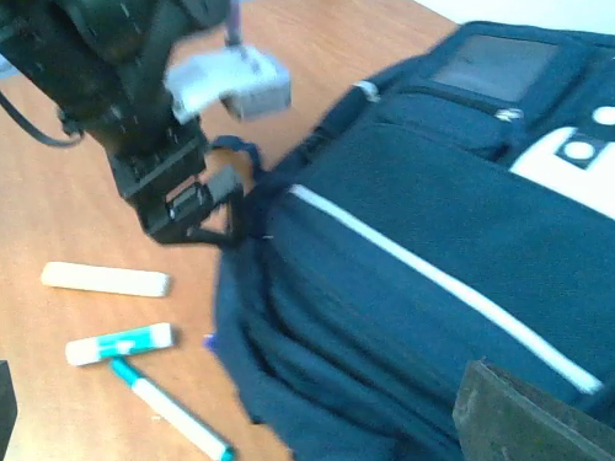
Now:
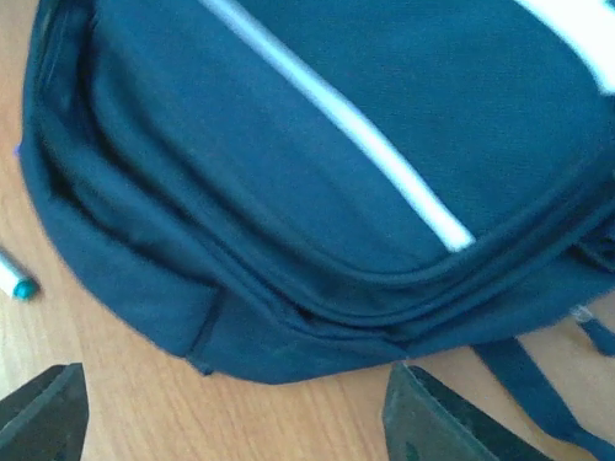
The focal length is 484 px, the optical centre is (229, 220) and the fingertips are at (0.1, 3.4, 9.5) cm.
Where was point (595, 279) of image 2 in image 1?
out of view
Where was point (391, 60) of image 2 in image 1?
[491, 254]
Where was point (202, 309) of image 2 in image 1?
[388, 459]
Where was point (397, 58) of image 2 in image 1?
[495, 251]
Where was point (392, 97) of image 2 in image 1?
[500, 280]
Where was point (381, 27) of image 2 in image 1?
[477, 230]
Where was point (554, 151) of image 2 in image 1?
out of view
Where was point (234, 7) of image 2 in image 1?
[367, 228]
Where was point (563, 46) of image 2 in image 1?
out of view
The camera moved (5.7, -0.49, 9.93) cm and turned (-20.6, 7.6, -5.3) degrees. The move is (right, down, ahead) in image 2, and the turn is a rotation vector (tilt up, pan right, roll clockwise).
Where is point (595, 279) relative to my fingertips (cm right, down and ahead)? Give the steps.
In image 1: out of view, so can't triangulate
Estimated depth ≈ 24.2 cm
Right of the camera ≈ 18.6 cm
Down from the camera ≈ 3.0 cm
Offset = (right, down, depth) - fingertips = (18.6, 3.0, 24.2) - (0.1, 3.4, 9.5) = (18.5, -0.4, 14.7) cm
Would closing now pinch that exact spot? no
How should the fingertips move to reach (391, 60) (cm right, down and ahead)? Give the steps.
In image 1: (491, 254)
Lens distortion: too large to triangulate
Estimated depth ≈ 22.8 cm
Right of the camera = (x - centre x) * depth / focal length = (391 - 229) * 22.8 / 484 = 7.6 cm
Down from the camera = (y - centre y) * depth / focal length = (60 - 220) * 22.8 / 484 = -7.5 cm
Offset = (right, down, depth) - fingertips = (7.6, -7.5, 22.8) - (0.1, 3.4, 9.5) = (7.5, -10.9, 13.3) cm
Would closing now pinch that exact spot? no
